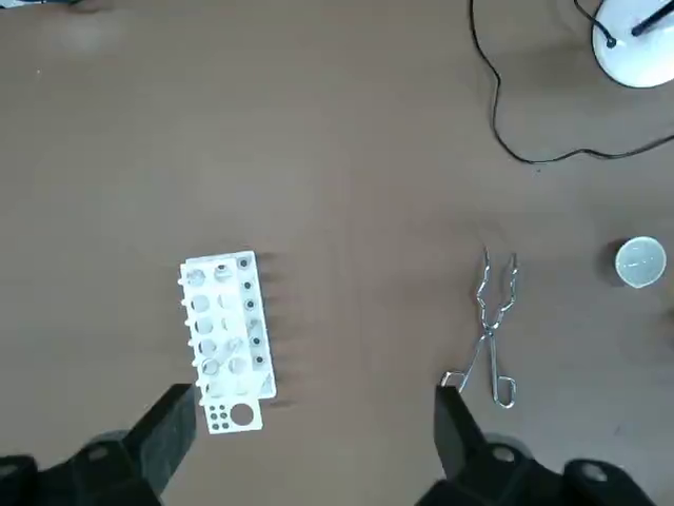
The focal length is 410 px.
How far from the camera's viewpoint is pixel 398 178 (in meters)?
0.569

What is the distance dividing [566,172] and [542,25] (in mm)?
195

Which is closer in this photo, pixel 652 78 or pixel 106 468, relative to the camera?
pixel 106 468

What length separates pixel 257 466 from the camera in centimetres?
63.3

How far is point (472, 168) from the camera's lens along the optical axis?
0.563m

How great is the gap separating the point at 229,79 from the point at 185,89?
0.063 metres

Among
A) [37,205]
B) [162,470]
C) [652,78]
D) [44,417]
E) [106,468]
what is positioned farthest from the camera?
[44,417]

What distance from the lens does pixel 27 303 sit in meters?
0.619

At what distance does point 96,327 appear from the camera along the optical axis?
61.8 cm

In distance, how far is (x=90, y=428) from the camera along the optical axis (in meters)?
0.639

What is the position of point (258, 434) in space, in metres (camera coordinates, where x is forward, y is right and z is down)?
(0.626, -0.123, 0.271)

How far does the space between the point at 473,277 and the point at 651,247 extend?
0.235 metres

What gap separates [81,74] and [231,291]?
387 millimetres

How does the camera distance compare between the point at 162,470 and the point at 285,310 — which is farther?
the point at 285,310

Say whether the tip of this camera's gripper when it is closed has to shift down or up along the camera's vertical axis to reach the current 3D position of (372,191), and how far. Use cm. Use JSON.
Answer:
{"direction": "up", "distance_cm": 14.5}

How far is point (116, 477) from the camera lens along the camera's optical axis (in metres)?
0.086

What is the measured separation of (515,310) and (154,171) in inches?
21.87

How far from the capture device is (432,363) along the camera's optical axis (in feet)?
1.965

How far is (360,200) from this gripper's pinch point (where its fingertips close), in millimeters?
442

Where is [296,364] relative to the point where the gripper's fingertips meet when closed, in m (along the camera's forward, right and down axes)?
(0.453, -0.055, 0.106)

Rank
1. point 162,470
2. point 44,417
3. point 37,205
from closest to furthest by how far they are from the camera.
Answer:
1. point 162,470
2. point 37,205
3. point 44,417

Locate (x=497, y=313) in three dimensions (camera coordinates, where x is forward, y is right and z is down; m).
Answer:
(0.585, 0.228, 0.079)

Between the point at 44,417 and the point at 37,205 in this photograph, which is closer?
the point at 37,205

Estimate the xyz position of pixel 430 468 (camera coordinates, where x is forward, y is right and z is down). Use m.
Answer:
(0.619, 0.139, 0.320)

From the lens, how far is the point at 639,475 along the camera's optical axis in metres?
0.605

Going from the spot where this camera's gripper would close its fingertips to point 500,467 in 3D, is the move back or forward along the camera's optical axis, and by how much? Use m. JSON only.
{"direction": "back", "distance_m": 0.066}

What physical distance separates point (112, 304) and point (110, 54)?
0.359 meters
